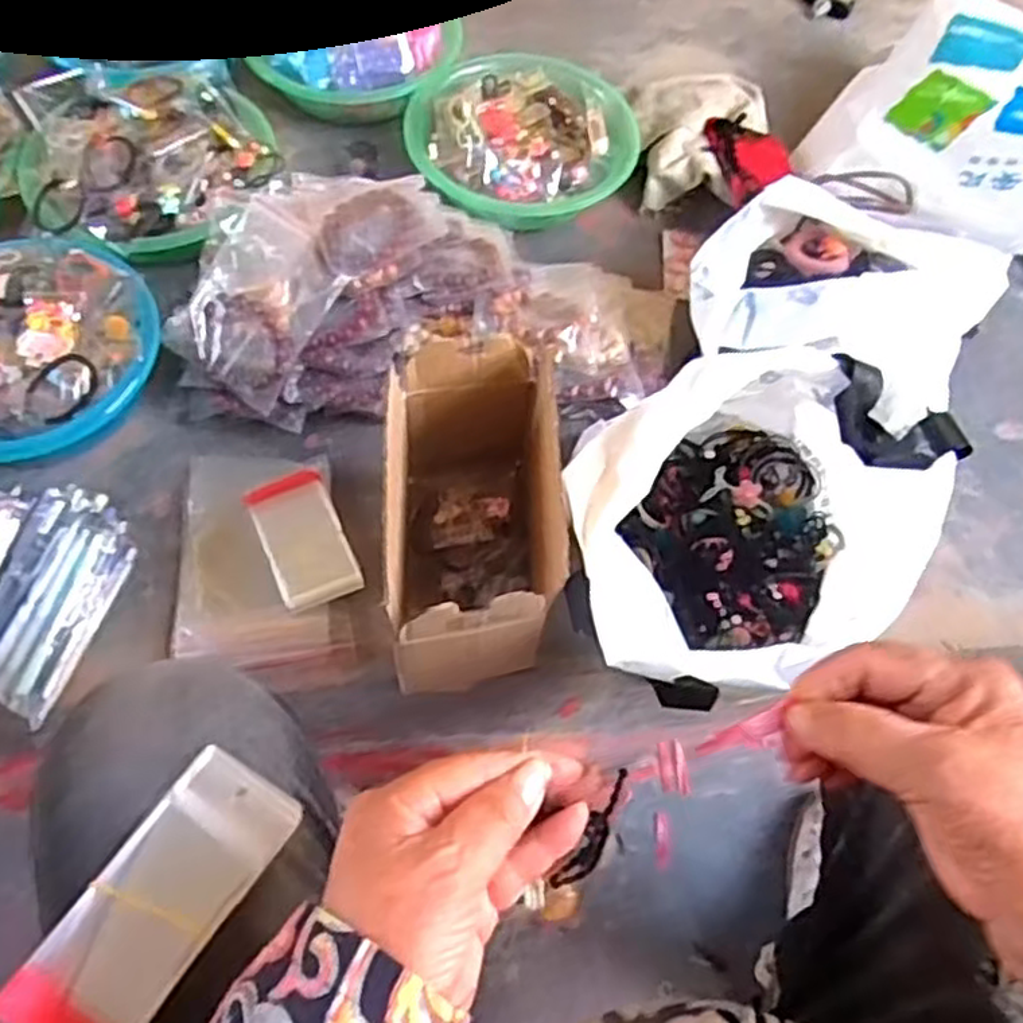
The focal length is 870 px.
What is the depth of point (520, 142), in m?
0.892
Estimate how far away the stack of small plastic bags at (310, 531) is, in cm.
72.8
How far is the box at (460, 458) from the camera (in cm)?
65.5
